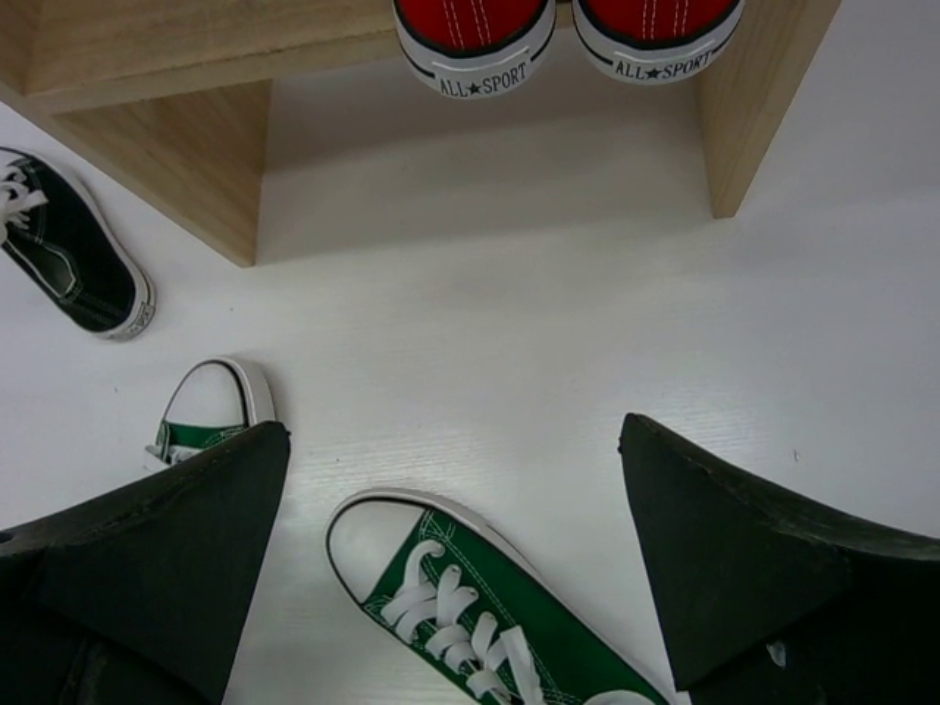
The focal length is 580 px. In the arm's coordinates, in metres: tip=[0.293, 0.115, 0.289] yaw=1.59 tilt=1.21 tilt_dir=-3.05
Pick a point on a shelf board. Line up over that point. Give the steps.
Shelf board: at (103, 52)
Spot straight below the gripper: (547, 508)
Offset right in the image ≈ -0.186 m
Offset up in the image ≈ 0.207 m
Image right, in the arm's axes = (cos(yaw), sin(yaw)) = (cos(1.59), sin(1.59)) = (-0.019, 1.000)
Image up, in the arm's axes = (-sin(yaw), cos(yaw)) = (-1.000, -0.019)
Move = offset right * image right + offset up * image up = -0.186 * (-0.019, 1.000) + 0.207 * (-1.000, -0.019) = (-0.203, -0.190) m
Goal = tip + move = (0.293, 0.115) + (-0.203, -0.190) = (0.090, -0.075) m
Distance to move = sqrt((-0.203)^2 + (-0.190)^2) = 0.278 m
Already lined up (within 0.02 m)? 0.278 >= 0.02, so no
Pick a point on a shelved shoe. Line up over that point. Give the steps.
Shelved shoe: at (472, 50)
Spot straight below the gripper: (547, 508)
Offset right in the image ≈ 0.003 m
Offset up in the image ≈ 0.142 m
Image right, in the arm's axes = (cos(yaw), sin(yaw)) = (cos(1.59), sin(1.59)) = (-0.019, 1.000)
Image up, in the arm's axes = (-sin(yaw), cos(yaw)) = (-1.000, -0.019)
Move = offset right * image right + offset up * image up = 0.003 * (-0.019, 1.000) + 0.142 * (-1.000, -0.019) = (-0.142, 0.000) m
Goal = tip + move = (0.293, 0.115) + (-0.142, 0.000) = (0.151, 0.115) m
Distance to move = sqrt((-0.142)^2 + 0.000^2) = 0.142 m
Already lined up (within 0.02 m)? 0.142 >= 0.02, so no
